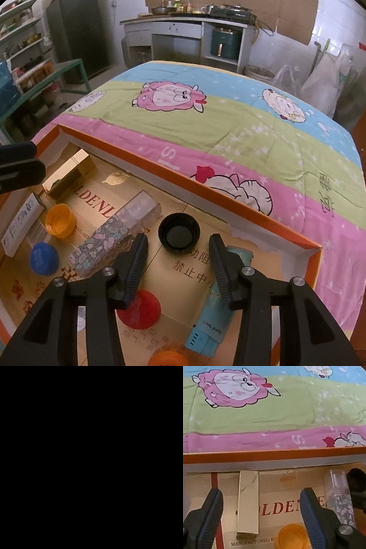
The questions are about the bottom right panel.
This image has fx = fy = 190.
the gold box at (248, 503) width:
2 cm.
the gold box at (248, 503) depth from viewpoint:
16 cm.
